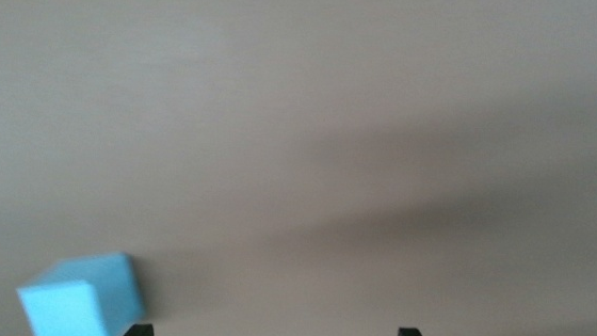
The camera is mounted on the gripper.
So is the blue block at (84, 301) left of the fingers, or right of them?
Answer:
Left.
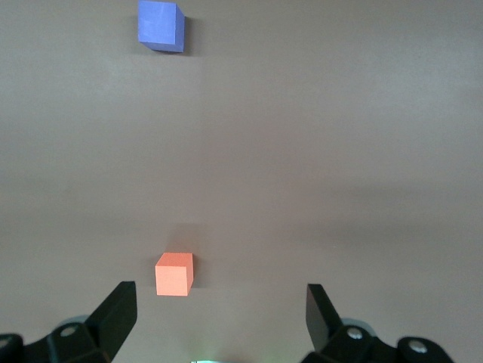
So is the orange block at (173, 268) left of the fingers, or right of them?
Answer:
Left.
